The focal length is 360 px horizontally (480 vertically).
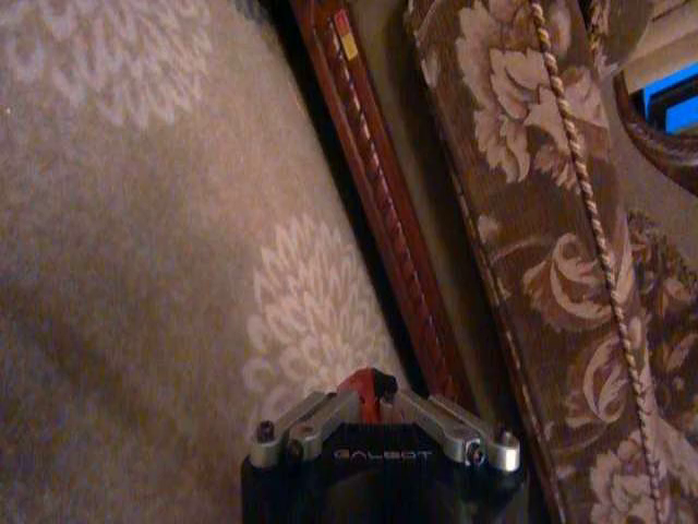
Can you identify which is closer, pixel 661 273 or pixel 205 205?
pixel 205 205

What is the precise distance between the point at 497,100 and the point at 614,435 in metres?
0.488

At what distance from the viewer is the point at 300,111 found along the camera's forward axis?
674 mm

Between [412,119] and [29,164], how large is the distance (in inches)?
19.36

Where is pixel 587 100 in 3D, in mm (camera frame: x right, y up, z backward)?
(317, 167, -480)

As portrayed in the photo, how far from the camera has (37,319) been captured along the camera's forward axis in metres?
0.280

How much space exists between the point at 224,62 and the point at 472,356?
60.8 cm

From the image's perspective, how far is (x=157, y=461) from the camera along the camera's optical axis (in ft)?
1.102

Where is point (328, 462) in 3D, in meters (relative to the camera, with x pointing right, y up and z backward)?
(-0.009, -0.053, -0.127)

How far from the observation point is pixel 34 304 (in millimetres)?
280

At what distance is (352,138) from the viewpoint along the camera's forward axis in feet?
2.040

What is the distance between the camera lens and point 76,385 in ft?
0.960

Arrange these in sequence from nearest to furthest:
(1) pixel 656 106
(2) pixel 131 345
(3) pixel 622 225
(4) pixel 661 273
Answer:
(2) pixel 131 345, (3) pixel 622 225, (4) pixel 661 273, (1) pixel 656 106

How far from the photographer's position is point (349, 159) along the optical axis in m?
0.636

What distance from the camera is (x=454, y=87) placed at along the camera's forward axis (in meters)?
0.483

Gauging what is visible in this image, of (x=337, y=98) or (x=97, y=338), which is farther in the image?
(x=337, y=98)

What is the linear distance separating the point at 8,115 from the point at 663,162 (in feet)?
5.772

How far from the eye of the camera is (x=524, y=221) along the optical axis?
0.521m

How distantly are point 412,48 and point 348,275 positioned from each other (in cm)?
33.5

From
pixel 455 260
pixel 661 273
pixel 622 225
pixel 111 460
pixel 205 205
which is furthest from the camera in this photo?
pixel 661 273

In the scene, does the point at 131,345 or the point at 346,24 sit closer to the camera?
the point at 131,345

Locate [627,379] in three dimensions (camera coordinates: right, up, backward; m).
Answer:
(0.452, -0.142, -0.583)

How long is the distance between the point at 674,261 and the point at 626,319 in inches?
33.74
